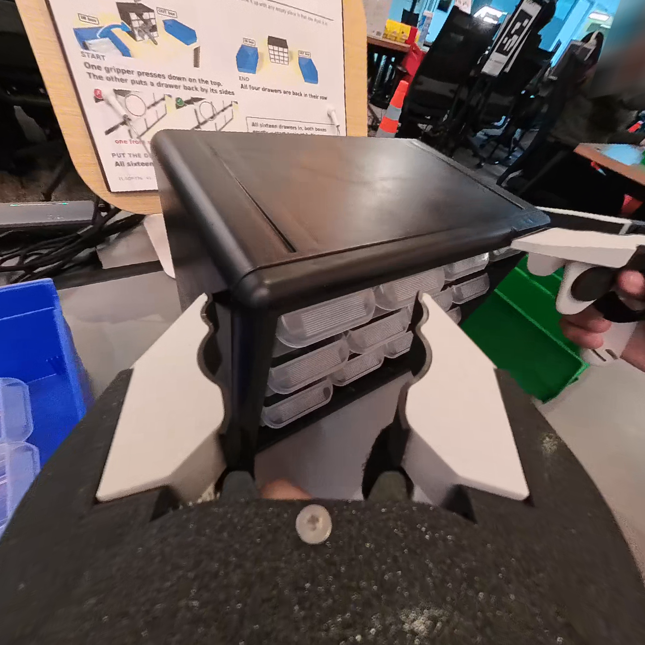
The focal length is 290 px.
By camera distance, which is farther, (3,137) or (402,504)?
(3,137)

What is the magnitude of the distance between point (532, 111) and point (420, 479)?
476.5 cm

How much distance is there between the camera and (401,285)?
0.538 feet

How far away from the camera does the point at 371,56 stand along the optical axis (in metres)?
2.527

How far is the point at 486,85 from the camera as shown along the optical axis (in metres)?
2.633

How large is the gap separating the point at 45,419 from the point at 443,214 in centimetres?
35.8

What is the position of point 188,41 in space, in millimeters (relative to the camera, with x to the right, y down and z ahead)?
(-124, -258, 267)

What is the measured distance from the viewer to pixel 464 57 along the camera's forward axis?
7.202 feet

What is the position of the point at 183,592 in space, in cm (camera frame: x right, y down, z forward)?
(-2.0, 3.9, 4.2)

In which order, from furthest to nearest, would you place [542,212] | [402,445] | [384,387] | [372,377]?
1. [384,387]
2. [372,377]
3. [542,212]
4. [402,445]

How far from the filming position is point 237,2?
0.279 metres

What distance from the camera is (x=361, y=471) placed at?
28.4 centimetres

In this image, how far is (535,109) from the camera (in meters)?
3.391

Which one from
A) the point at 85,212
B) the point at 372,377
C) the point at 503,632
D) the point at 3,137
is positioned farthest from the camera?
the point at 3,137

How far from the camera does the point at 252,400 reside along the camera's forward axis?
0.162 m

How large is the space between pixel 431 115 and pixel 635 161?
1.712 m

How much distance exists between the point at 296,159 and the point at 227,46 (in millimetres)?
199

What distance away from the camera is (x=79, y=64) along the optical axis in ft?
0.756

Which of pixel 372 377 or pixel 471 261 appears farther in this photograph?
pixel 372 377

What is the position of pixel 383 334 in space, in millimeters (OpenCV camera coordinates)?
(43, 9, 208)

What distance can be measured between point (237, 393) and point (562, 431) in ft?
1.372

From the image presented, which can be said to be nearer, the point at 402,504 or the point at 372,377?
the point at 402,504
